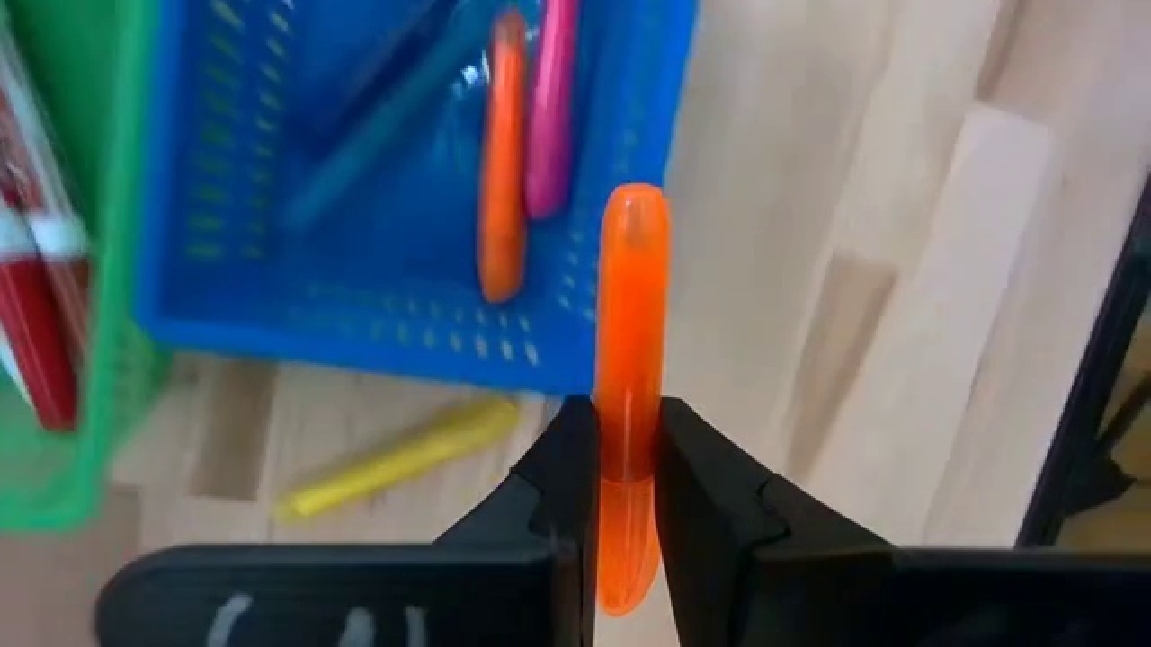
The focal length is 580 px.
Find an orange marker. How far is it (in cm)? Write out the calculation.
Position in the image: (628, 378)
Edges: (594, 398), (658, 400)
Span in the image = sqrt((658 - 594)^2 + (400 - 398)^2) = 64 px
True span: about 1.1 cm
Distance from the camera = focal length * true span / span in the image = 580 * 1.1 / 64 = 10.0 cm
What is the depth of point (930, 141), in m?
0.225
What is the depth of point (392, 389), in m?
0.195
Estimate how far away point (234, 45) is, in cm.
14.3
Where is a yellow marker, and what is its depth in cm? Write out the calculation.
Position in the image: (400, 455)
Edges: (276, 505), (519, 406)
Span in the image = sqrt((519 - 276)^2 + (505 - 406)^2) = 262 px
True span: about 8.8 cm
Distance from the camera = focal length * true span / span in the image = 580 * 8.8 / 262 = 19.5 cm
